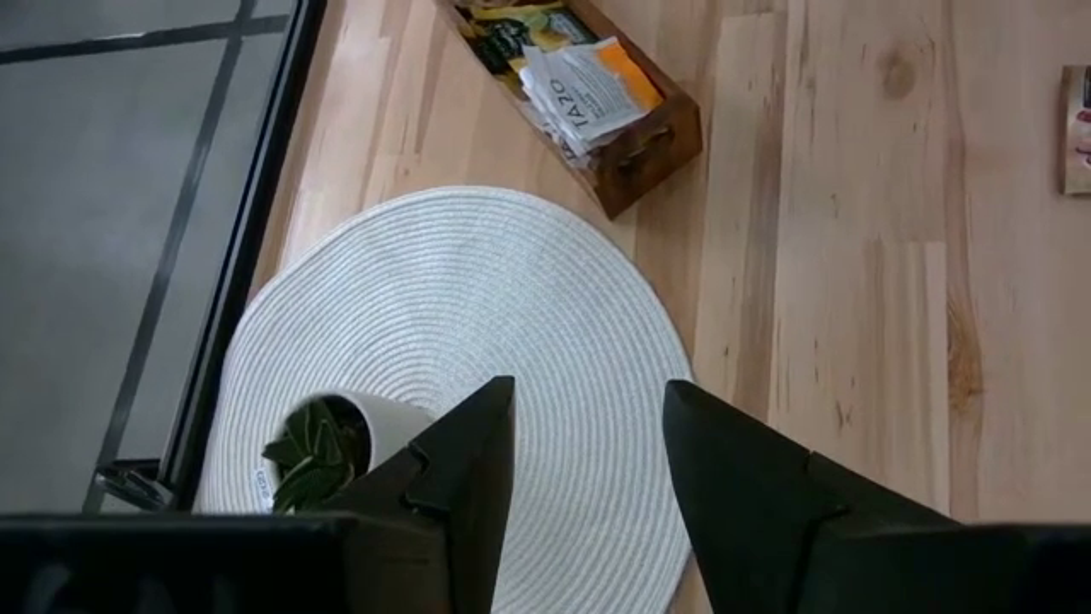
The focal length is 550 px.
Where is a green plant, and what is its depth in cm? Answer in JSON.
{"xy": [312, 452], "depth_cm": 30.0}
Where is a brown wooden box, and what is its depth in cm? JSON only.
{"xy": [653, 147], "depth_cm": 33.1}
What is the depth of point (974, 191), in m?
0.308
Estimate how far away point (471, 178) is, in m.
0.418
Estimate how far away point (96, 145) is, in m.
2.064
